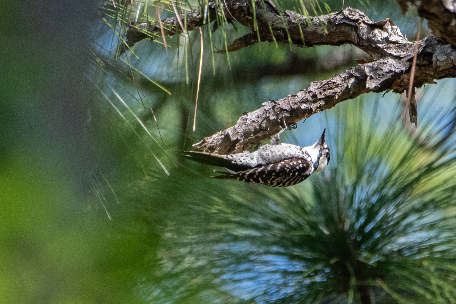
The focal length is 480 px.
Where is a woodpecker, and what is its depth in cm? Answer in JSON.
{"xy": [269, 163], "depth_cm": 67.5}
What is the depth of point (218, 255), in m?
0.56
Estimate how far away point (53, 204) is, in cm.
24.5
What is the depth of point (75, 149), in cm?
24.5
